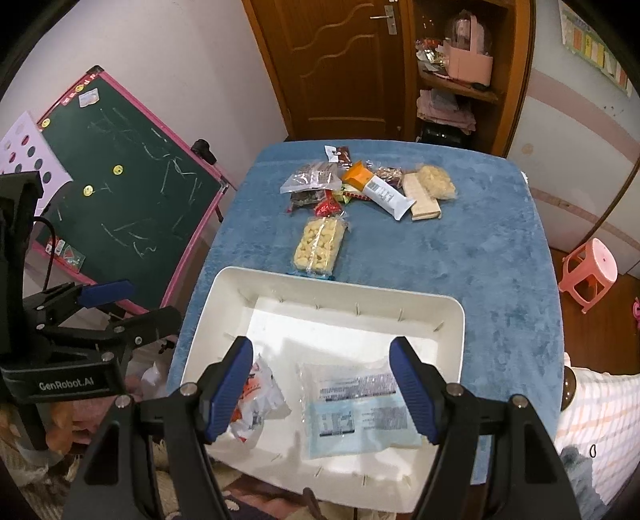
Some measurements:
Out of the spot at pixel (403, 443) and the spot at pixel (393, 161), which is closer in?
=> the spot at pixel (403, 443)
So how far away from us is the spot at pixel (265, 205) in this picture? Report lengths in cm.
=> 47.7 centimeters
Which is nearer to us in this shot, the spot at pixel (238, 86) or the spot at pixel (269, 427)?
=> the spot at pixel (269, 427)
